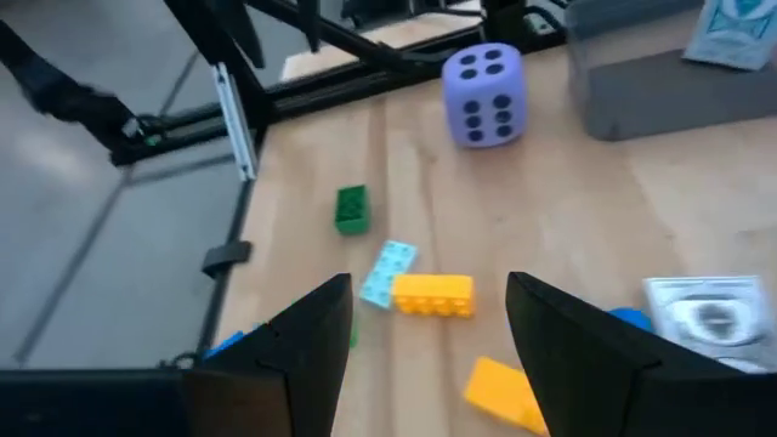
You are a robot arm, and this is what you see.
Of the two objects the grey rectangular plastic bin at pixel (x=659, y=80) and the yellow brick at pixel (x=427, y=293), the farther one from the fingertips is the grey rectangular plastic bin.
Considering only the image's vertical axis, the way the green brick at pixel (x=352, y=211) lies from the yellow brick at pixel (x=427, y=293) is up.
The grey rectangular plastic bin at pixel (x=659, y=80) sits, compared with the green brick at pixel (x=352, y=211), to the right in the photo.
